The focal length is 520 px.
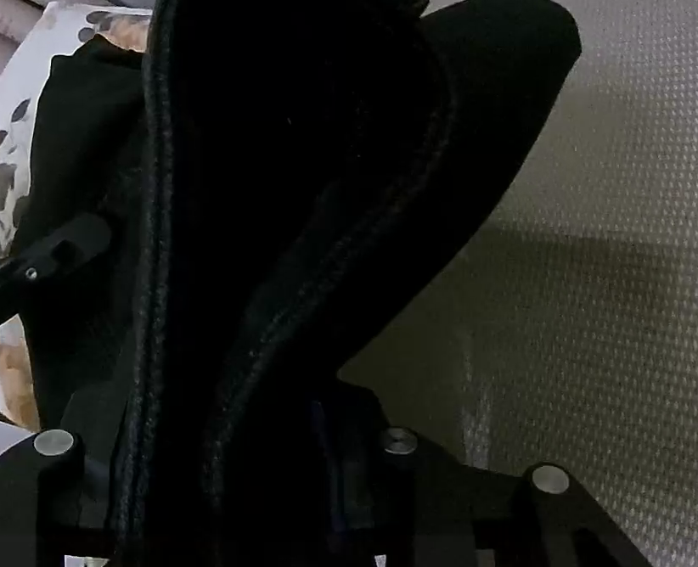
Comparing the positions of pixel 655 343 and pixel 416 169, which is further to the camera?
pixel 655 343

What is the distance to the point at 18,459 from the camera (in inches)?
2.86

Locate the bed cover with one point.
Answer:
(691, 227)

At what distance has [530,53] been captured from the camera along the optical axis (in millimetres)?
93

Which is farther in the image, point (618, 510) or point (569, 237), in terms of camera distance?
point (569, 237)

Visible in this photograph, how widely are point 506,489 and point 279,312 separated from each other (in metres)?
0.052

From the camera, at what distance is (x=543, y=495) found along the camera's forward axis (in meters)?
0.082

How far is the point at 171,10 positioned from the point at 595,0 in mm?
150

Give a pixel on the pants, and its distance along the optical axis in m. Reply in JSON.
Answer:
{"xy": [292, 108], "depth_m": 0.088}

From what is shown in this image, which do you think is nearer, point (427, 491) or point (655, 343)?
point (427, 491)

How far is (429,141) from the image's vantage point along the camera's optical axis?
82mm

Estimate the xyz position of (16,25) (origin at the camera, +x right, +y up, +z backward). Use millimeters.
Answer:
(-667, 530, -823)

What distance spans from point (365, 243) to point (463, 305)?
87 mm

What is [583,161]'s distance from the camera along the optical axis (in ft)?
0.469

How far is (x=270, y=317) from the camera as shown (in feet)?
0.276

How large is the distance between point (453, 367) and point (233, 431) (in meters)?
0.090

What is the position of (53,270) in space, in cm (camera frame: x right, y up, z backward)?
(-11.1, 0.3, -17.6)

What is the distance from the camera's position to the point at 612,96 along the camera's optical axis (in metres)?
0.139

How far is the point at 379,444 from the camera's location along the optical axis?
9.2 cm
